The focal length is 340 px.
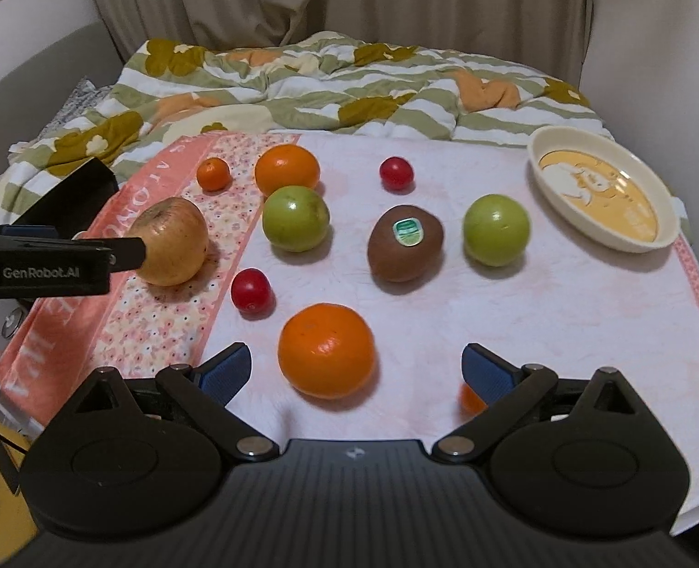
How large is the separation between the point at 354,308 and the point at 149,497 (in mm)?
209

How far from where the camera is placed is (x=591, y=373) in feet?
0.647

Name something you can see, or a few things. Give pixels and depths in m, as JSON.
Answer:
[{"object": "small tangerine", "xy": [212, 173], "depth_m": 0.316}, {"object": "large orange", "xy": [326, 350], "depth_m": 0.184}, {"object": "pink floral cloth", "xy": [555, 313], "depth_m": 0.229}, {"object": "kiwi", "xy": [405, 241], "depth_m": 0.229}, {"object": "cream dish", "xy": [601, 194], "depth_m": 0.297}]

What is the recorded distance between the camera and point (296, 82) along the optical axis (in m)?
0.827

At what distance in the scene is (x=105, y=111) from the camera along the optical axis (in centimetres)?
79.9

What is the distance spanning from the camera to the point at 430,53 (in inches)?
38.62

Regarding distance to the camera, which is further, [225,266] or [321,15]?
[321,15]

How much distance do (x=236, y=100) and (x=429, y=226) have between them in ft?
2.775

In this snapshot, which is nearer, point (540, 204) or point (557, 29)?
point (540, 204)

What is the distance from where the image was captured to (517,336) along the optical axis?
0.222 meters

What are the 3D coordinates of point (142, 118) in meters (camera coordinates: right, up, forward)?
(-0.612, 0.474, 0.787)

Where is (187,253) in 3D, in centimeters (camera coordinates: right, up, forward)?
(-12.1, 2.1, 23.7)

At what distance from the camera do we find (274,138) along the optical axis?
0.382m

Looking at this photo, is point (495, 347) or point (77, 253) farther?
point (495, 347)

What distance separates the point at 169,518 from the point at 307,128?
0.804 m

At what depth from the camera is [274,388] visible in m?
0.212

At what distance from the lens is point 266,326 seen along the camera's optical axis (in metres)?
0.239

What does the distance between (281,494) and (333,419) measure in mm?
161
